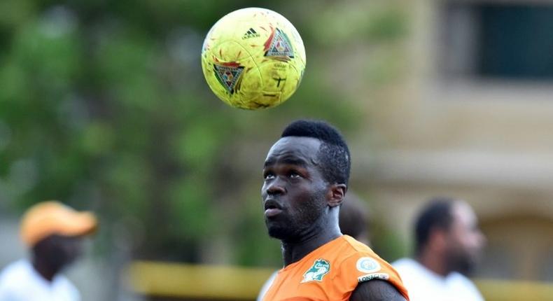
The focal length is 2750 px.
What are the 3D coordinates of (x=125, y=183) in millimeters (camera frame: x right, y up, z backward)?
(-1777, -383, -32344)

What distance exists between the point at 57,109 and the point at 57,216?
1069cm

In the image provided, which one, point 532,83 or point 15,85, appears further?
point 532,83

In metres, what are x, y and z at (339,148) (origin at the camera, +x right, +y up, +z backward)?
(0.27, 0.01, -11.64)

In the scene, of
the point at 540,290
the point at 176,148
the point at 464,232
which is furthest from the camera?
the point at 176,148

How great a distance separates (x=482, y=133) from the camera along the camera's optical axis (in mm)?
38781

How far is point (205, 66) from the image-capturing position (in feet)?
40.1

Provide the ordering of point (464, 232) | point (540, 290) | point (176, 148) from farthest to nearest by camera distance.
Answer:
point (176, 148)
point (540, 290)
point (464, 232)

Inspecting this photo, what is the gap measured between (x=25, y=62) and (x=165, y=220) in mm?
4155

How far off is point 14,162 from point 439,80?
27.9ft

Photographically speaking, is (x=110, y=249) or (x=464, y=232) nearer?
(x=464, y=232)

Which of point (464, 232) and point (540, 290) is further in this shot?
point (540, 290)

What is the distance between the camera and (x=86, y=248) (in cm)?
3459

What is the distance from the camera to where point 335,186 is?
1152 centimetres

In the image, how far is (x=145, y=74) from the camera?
32.2 meters

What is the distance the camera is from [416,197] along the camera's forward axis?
129 feet

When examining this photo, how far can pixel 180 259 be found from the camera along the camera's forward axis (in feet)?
122

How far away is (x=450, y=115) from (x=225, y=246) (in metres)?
4.05

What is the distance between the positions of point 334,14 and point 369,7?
1318 millimetres

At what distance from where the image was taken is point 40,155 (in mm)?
32844

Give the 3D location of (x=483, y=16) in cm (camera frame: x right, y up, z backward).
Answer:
(295, 191, -3919)

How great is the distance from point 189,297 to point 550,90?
10720 mm

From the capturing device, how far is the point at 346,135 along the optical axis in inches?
1393
